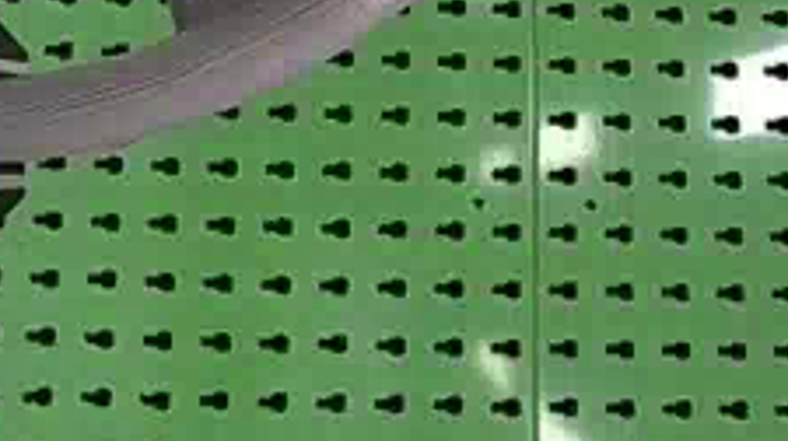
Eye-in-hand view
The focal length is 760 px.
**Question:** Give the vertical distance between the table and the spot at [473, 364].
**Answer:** 0 mm

